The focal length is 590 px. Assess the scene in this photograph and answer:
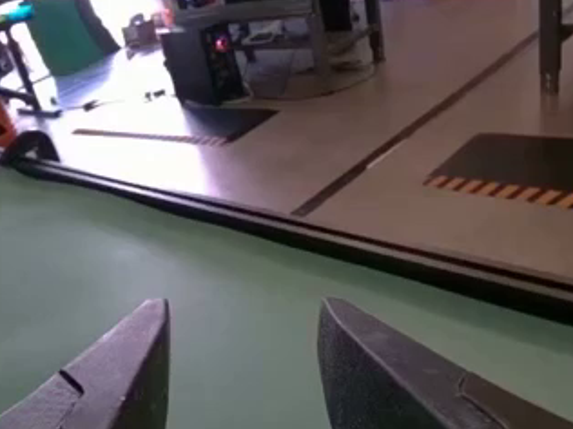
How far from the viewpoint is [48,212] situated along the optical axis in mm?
626

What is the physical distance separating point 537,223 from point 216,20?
2.428 metres

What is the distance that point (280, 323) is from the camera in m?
0.362

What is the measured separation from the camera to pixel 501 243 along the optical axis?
188.8 cm

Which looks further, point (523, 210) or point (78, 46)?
point (78, 46)

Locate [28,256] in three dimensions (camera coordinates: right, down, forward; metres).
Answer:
(-0.249, 0.040, 0.537)

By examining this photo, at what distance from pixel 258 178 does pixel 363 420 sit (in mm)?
2547

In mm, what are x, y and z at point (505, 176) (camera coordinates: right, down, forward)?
(772, -134, 2242)

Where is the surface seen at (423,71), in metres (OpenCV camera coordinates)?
(0.741, -0.791, 3.422)

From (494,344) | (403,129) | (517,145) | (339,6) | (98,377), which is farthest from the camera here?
(339,6)

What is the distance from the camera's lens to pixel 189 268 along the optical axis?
44.8 centimetres

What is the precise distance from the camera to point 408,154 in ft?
8.359

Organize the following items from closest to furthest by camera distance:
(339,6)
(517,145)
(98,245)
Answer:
(98,245) → (517,145) → (339,6)

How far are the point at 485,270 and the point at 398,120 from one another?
2.615 meters

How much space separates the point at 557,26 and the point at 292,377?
2872 mm

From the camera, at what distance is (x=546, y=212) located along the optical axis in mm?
1991

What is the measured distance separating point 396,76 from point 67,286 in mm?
3198

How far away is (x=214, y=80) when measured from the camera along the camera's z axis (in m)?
3.746

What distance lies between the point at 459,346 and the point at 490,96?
2805 millimetres

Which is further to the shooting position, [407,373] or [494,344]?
[494,344]

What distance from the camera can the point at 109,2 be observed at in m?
4.204

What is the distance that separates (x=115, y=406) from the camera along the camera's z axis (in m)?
0.064
